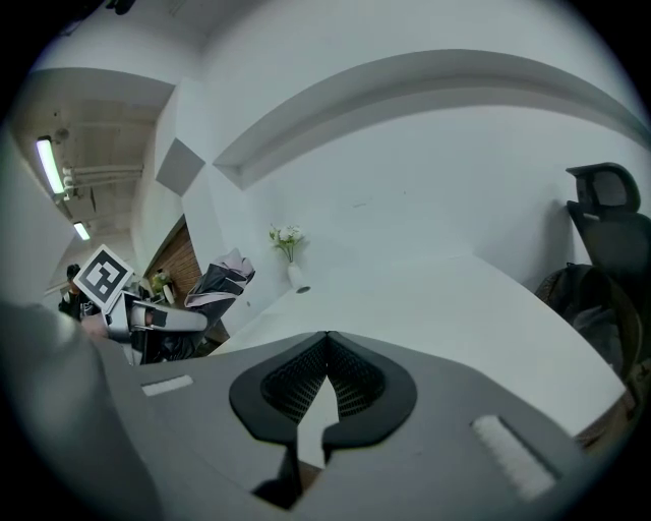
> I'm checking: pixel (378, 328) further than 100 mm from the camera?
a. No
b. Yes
b.
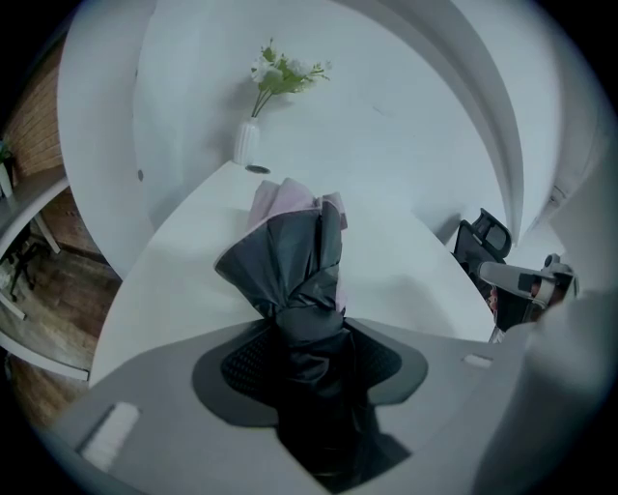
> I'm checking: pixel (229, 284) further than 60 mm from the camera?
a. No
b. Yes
b.
